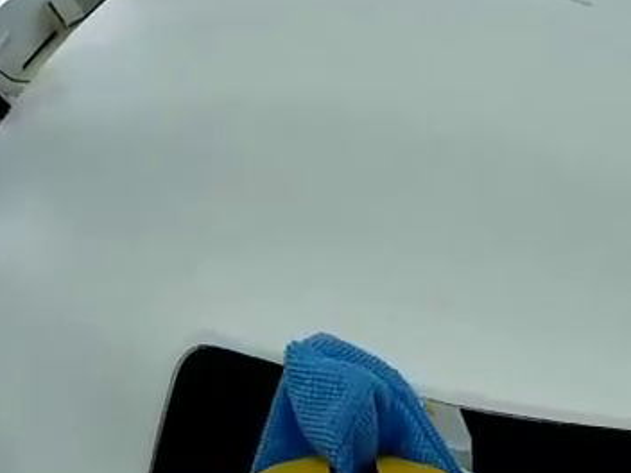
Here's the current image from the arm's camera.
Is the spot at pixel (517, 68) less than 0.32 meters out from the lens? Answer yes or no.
Yes
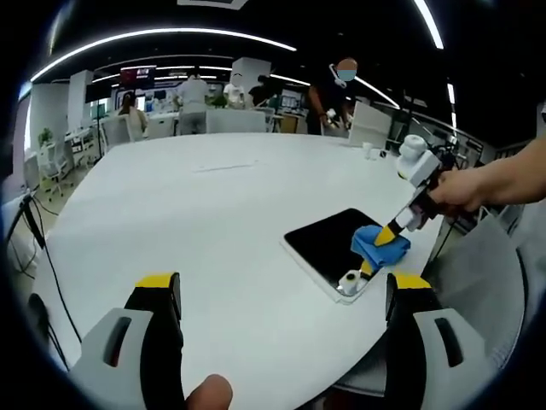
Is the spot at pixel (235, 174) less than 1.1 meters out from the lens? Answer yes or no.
Yes
